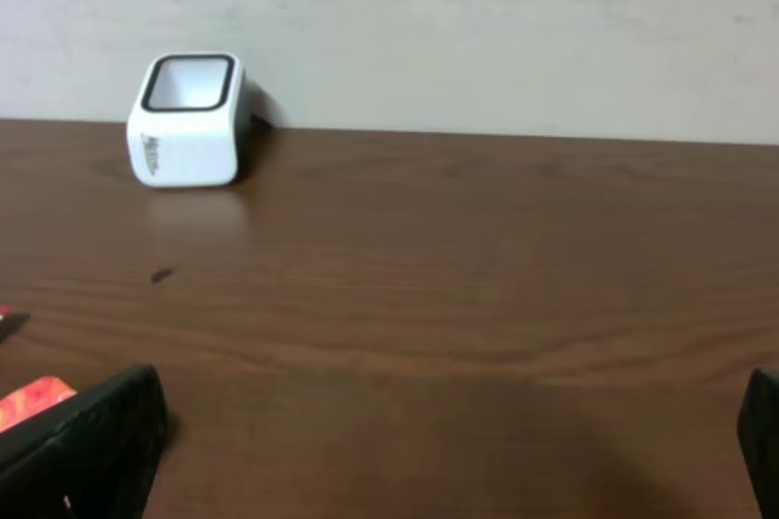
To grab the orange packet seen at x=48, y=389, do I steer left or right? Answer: left
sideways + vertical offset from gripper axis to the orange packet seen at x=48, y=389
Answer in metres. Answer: left: 0.189 m and down: 0.117 m
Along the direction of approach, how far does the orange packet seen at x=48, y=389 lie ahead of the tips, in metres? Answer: approx. 0.135 m
